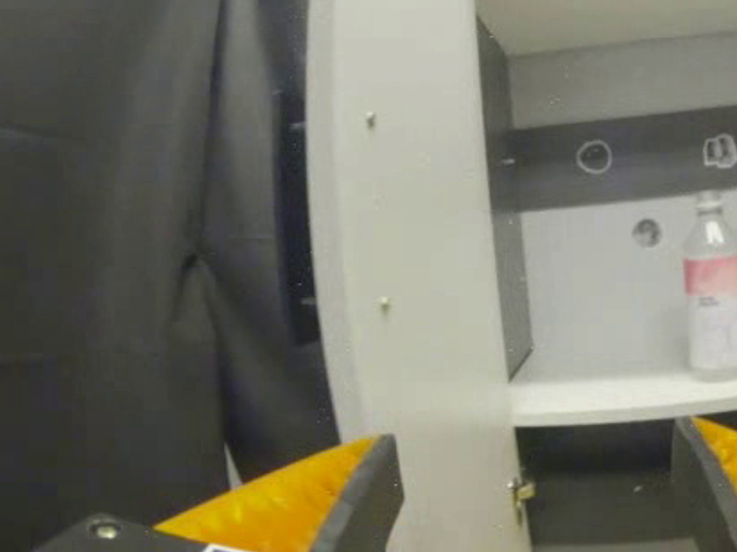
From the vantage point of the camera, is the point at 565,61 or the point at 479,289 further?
the point at 565,61

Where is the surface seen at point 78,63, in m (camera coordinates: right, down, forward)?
(-0.565, -0.390, 0.903)

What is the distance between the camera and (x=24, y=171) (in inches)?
32.34

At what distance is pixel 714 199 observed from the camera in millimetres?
472

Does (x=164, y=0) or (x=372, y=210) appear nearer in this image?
(x=372, y=210)

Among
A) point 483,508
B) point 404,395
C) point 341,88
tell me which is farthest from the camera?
point 483,508

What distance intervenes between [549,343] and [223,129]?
83.1cm

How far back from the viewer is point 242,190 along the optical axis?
116.0 cm

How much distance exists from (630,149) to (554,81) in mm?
153

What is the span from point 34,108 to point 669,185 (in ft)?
3.323

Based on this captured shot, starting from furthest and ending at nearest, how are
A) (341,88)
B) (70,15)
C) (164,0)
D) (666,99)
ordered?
(164,0)
(70,15)
(666,99)
(341,88)

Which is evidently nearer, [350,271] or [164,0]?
[350,271]

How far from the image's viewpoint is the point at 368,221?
0.882 feet

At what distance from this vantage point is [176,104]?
1131 mm

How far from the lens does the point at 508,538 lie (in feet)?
1.509

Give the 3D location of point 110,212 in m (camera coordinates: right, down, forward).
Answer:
(-0.483, -0.103, 0.987)

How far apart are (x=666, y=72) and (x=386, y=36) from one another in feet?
1.809

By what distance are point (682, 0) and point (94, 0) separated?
40.66 inches

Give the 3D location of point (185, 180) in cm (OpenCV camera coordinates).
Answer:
(-38.8, -20.5, 114.8)

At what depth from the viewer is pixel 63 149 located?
2.929 feet

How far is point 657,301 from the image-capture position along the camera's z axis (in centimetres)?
70.6

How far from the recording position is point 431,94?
36.0cm

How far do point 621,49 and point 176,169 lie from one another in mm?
885
